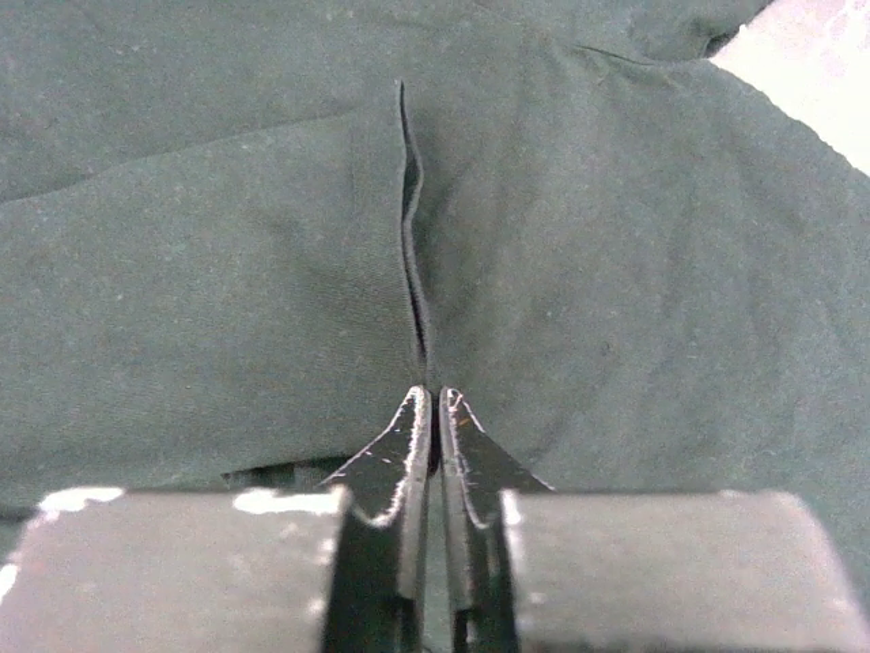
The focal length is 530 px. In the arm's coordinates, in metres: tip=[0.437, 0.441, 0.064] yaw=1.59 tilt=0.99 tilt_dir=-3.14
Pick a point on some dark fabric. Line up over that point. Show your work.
Dark fabric: at (627, 252)
Spot straight below the gripper: (434, 401)
Error right in the picture: about 0.072 m
Error up in the picture: about 0.054 m
Picture right, in the arm's axes = (cos(yaw), sin(yaw)) = (cos(1.59), sin(1.59)) = (-0.019, 1.000)
Picture up, in the arm's axes = (-sin(yaw), cos(yaw)) = (-1.000, -0.019)
Move = error right * picture right + error up * picture up = 0.072 * (-0.019, 1.000) + 0.054 * (-1.000, -0.019) = (-0.055, 0.071) m
Goal = tip + move = (0.437, 0.441) + (-0.055, 0.071) = (0.382, 0.512) m
Distance to move = sqrt((-0.055)^2 + 0.071^2) = 0.090 m
Lined up before the move (within 0.02 m)? 0.090 >= 0.02, so no
